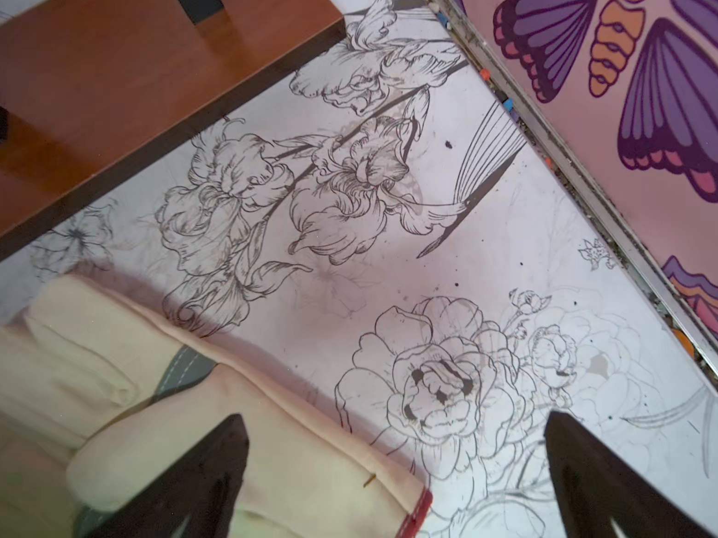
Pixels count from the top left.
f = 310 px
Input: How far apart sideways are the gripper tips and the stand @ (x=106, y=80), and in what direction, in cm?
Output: Left 20.5 centimeters.
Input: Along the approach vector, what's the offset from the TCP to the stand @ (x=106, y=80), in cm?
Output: Around 17.9 centimeters.
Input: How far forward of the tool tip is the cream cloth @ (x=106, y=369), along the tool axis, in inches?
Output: Around 2.3 inches.
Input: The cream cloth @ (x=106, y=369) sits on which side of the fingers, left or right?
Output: Left.
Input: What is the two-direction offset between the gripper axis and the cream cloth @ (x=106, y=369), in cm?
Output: Left 15.6 centimeters, down 3.7 centimeters.
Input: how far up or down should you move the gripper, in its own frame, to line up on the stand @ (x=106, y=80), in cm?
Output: Up 9.3 centimeters.
